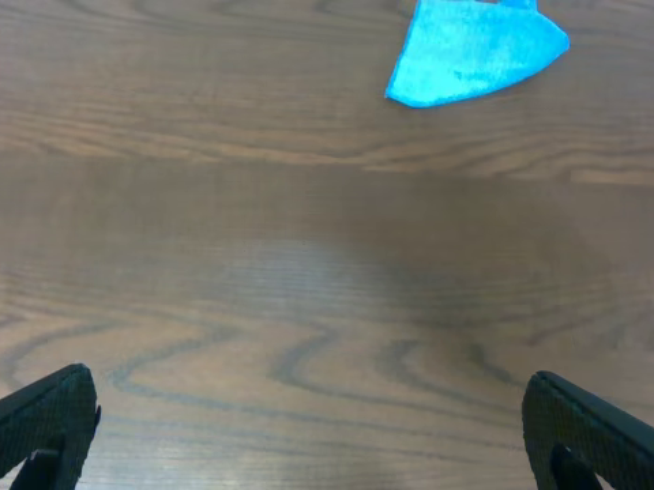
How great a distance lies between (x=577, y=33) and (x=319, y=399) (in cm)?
56.6

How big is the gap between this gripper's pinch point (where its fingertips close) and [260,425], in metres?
0.291

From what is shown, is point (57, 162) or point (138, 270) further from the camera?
point (57, 162)

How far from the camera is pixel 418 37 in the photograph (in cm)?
54.0

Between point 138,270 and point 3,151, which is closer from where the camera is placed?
point 138,270

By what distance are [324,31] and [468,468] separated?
0.504 meters

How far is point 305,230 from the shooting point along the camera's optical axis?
1.425ft

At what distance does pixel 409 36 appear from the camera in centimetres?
54.2

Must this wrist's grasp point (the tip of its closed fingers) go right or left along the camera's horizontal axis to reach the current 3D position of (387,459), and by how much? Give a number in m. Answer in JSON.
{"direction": "right", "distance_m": 0.053}

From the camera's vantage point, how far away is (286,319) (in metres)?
0.396

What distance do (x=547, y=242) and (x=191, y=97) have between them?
412mm

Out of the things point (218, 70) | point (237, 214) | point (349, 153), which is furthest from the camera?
point (218, 70)

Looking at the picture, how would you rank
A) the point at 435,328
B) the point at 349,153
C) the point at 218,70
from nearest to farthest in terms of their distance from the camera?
the point at 435,328 → the point at 349,153 → the point at 218,70

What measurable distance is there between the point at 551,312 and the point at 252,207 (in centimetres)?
30.0

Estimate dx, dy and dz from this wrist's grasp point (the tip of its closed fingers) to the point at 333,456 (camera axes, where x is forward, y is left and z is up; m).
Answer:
(0.258, -0.010, -0.135)

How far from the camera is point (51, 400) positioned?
78 millimetres

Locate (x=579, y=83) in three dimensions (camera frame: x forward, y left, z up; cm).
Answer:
(54.6, -30.6, 19.6)

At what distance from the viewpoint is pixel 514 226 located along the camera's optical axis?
1.488 ft

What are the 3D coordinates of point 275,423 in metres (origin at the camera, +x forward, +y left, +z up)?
(0.359, 0.042, -0.146)

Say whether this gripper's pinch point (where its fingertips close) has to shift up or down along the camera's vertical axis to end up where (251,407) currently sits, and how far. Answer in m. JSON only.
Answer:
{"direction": "down", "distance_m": 0.100}

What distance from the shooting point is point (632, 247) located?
453mm

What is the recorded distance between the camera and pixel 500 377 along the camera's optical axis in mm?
388

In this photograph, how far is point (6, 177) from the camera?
1.431 feet

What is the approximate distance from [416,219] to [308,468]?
0.248m

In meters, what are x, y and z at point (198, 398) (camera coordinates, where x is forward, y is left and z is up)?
(0.363, 0.107, -0.127)

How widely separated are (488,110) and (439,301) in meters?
0.246
